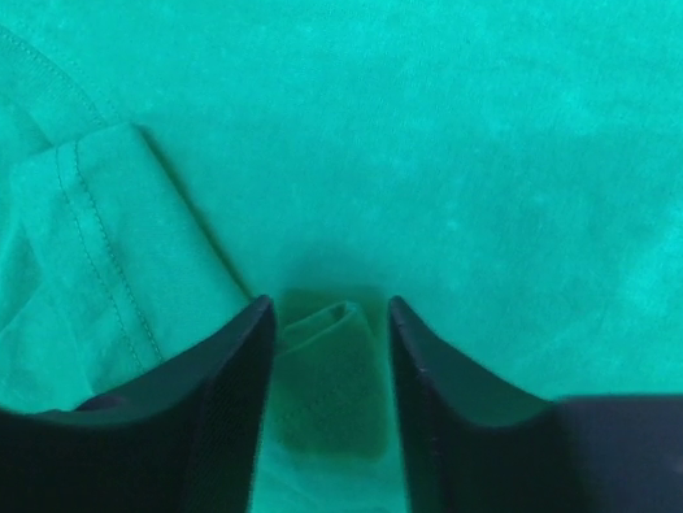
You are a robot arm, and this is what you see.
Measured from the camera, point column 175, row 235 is 16.2 cm away.
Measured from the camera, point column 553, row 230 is 15.1 cm away.
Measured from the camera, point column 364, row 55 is 15.1 cm away.
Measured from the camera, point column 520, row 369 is 15.6 cm away.
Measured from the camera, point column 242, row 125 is 15.8 cm away.
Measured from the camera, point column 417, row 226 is 15.5 cm away.
